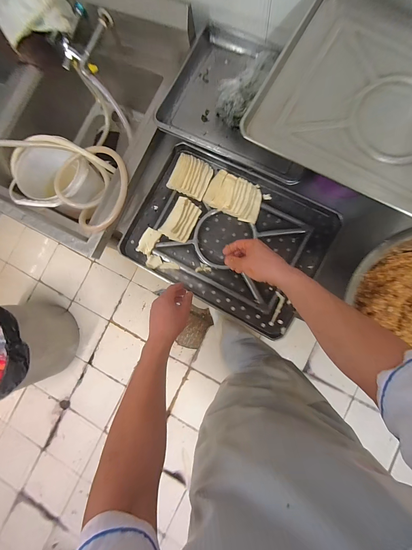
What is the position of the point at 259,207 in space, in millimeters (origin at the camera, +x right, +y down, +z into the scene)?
(163, -206, 703)

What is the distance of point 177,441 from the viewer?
4.426 feet

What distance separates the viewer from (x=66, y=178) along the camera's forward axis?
0.806 meters

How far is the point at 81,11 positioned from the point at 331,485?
1315mm

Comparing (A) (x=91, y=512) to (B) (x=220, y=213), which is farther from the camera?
(B) (x=220, y=213)

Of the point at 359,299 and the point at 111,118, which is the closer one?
the point at 359,299

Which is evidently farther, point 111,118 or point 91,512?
point 111,118

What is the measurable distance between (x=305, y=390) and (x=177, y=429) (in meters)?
1.116

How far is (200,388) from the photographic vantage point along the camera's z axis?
136.4 cm

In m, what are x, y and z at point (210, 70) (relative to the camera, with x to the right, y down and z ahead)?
(0.014, -0.650, 0.735)

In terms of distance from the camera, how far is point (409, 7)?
47.4cm

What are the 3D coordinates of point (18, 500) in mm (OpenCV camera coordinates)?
(-1117, 1343, 1374)

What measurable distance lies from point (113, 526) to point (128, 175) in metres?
0.771

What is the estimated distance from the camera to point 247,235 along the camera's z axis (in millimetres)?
718

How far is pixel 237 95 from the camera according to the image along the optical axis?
0.617 meters

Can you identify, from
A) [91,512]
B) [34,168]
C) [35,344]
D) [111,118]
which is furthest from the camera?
[35,344]

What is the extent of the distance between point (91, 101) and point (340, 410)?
1.929m

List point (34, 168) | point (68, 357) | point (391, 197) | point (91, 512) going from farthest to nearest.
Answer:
1. point (68, 357)
2. point (34, 168)
3. point (391, 197)
4. point (91, 512)

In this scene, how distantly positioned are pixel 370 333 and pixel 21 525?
2198mm

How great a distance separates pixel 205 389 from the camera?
135.5cm

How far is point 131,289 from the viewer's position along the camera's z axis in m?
1.520

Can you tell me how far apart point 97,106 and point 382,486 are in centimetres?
143.1

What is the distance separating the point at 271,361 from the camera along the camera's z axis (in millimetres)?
686
